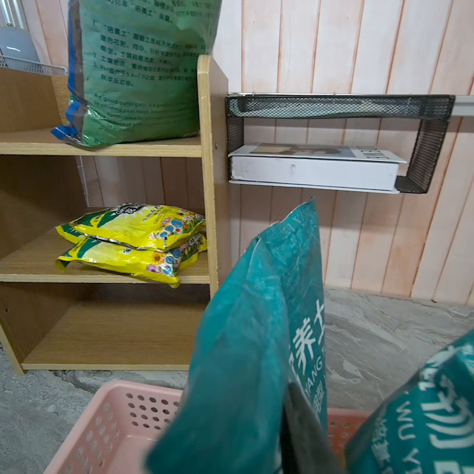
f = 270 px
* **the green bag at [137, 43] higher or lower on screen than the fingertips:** Higher.
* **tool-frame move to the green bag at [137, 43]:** 99 mm to the left, 128 mm up, 212 mm forward.
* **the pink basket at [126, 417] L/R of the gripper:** Left.
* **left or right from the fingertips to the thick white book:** Right.
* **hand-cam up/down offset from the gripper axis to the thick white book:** 5 mm up.
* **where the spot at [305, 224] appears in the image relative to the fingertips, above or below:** Above.
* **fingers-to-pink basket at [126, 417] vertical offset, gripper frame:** 233 mm down.
